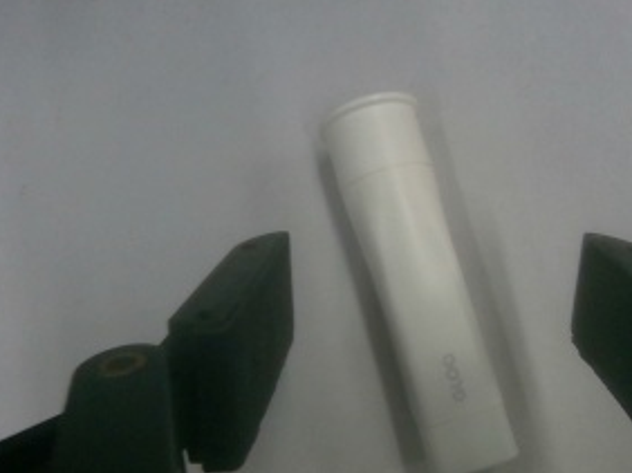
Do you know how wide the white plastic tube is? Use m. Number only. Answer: 0.019
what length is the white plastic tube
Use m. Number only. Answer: 0.086
